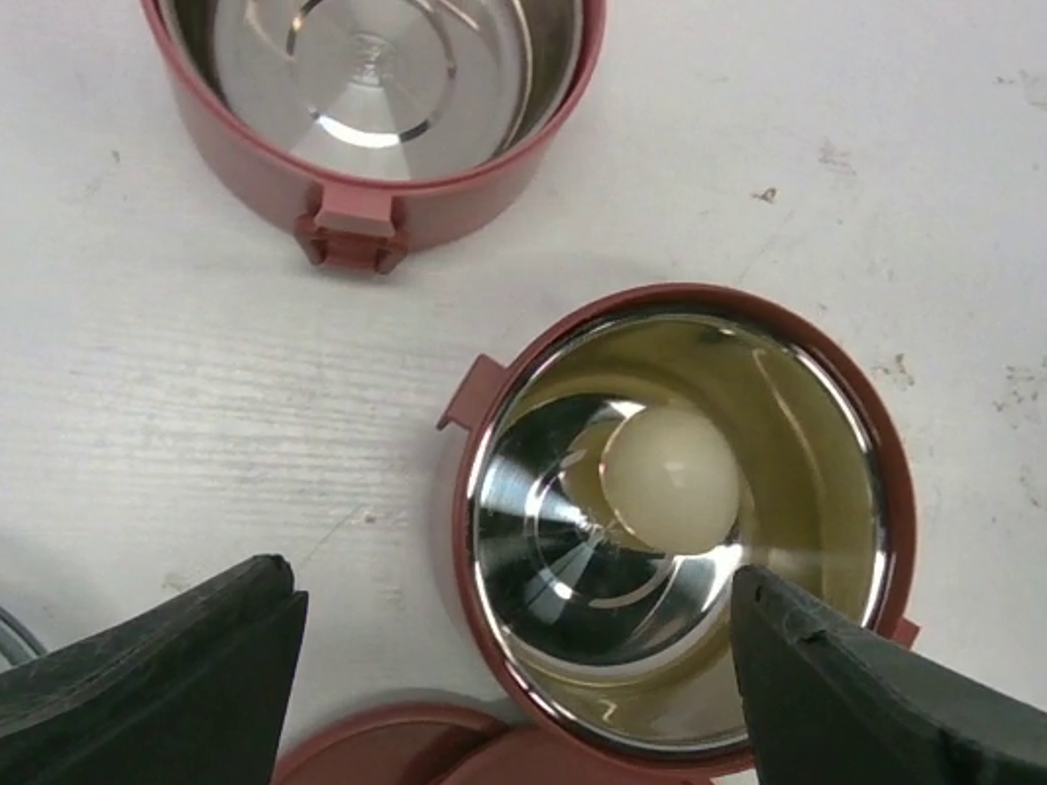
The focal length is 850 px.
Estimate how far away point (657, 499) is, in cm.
30.4
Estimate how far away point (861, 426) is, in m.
0.27
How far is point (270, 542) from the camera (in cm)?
30.9
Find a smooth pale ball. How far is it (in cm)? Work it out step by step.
Pixel: (668, 458)
Edge pixels: (669, 407), (669, 554)
Apparent size = 554 - 407 = 147 px
Real size ≈ 5.3 cm
Depth = focal length · real size / apparent size = 850 · 5.3 / 147 = 30.6 cm
